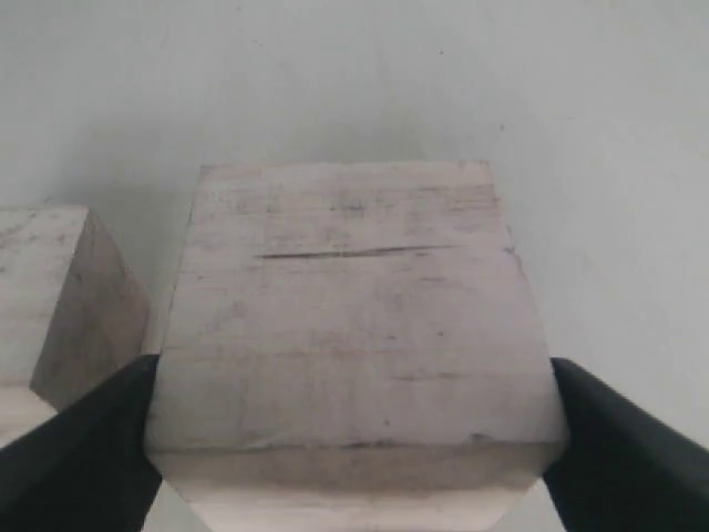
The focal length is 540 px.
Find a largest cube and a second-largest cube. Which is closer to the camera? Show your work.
Largest cube: at (355, 321), depth ≈ 11.0 cm
Second-largest cube: at (55, 288), depth ≈ 14.6 cm
Depths: 11.0 < 14.6
Closer to the camera: largest cube
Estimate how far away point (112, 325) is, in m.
0.177
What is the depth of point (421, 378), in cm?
10.3
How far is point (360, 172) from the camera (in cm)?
13.8
